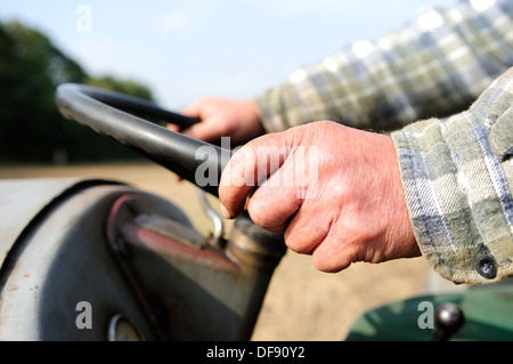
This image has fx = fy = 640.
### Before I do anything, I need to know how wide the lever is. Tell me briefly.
Close to 0.039 metres.

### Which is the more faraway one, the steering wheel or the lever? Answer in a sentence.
My answer is the lever.

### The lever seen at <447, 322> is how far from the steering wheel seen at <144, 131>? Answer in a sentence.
I'd say 0.343 metres.

